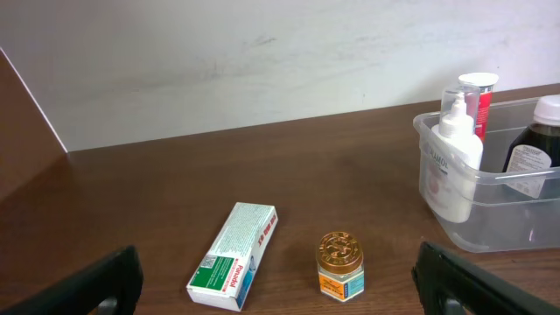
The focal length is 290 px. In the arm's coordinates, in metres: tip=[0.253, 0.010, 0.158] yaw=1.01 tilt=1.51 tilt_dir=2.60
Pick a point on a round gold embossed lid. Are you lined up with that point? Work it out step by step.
Round gold embossed lid: at (339, 249)
Where the gripper would land if lowered straight down: below the picture
Gap right in the picture ≈ 0.032 m
Gap up in the picture ≈ 0.105 m
Picture right, in the arm's axes = (cos(yaw), sin(yaw)) = (cos(1.01), sin(1.01)) = (0.532, 0.847)
Picture up, in the arm's axes = (-sin(yaw), cos(yaw)) = (-0.847, 0.532)
Move = gap right * picture right + gap up * picture up = 0.032 * (0.532, 0.847) + 0.105 * (-0.847, 0.532) = (-0.072, 0.083) m
New position = tip + move = (0.253, 0.010) + (-0.072, 0.083) = (0.181, 0.093) m
Distance to move = sqrt((-0.072)^2 + 0.083^2) = 0.110 m
Lined up (within 0.02 m)? 0.110 >= 0.02, so no
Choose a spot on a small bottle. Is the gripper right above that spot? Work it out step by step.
Small bottle: at (534, 153)
Where the gripper would land if lowered straight down: below the picture
Gap right in the picture ≈ 0.206 m
Gap up in the picture ≈ 0.145 m
Picture right, in the arm's axes = (cos(yaw), sin(yaw)) = (cos(1.01), sin(1.01)) = (0.532, 0.847)
Picture up, in the arm's axes = (-sin(yaw), cos(yaw)) = (-0.847, 0.532)
Move = gap right * picture right + gap up * picture up = 0.206 * (0.532, 0.847) + 0.145 * (-0.847, 0.532) = (-0.013, 0.252) m
New position = tip + move = (0.253, 0.010) + (-0.013, 0.252) = (0.240, 0.262) m
Distance to move = sqrt((-0.013)^2 + 0.252^2) = 0.252 m
Lined up (within 0.02 m)? 0.252 >= 0.02, so no
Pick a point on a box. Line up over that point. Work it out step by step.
Box: at (219, 285)
Where the gripper would land if lowered straight down: below the picture
Gap right in the picture ≈ -0.079 m
Gap up in the picture ≈ 0.099 m
Picture right, in the arm's axes = (cos(yaw), sin(yaw)) = (cos(1.01), sin(1.01)) = (0.532, 0.847)
Picture up, in the arm's axes = (-sin(yaw), cos(yaw)) = (-0.847, 0.532)
Move = gap right * picture right + gap up * picture up = -0.079 * (0.532, 0.847) + 0.099 * (-0.847, 0.532) = (-0.126, -0.014) m
New position = tip + move = (0.253, 0.010) + (-0.126, -0.014) = (0.127, -0.004) m
Distance to move = sqrt((-0.126)^2 + (-0.014)^2) = 0.127 m
Lined up already (within 0.02 m)? 0.127 >= 0.02, so no
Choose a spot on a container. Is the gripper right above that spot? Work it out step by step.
Container: at (510, 223)
Where the gripper would land if lowered straight down: below the picture
Gap right in the picture ≈ 0.187 m
Gap up in the picture ≈ 0.123 m
Picture right, in the arm's axes = (cos(yaw), sin(yaw)) = (cos(1.01), sin(1.01)) = (0.532, 0.847)
Picture up, in the arm's axes = (-sin(yaw), cos(yaw)) = (-0.847, 0.532)
Move = gap right * picture right + gap up * picture up = 0.187 * (0.532, 0.847) + 0.123 * (-0.847, 0.532) = (-0.005, 0.224) m
New position = tip + move = (0.253, 0.010) + (-0.005, 0.224) = (0.248, 0.234) m
Distance to move = sqrt((-0.005)^2 + 0.224^2) = 0.224 m
Lined up (within 0.02 m)? 0.224 >= 0.02, so no
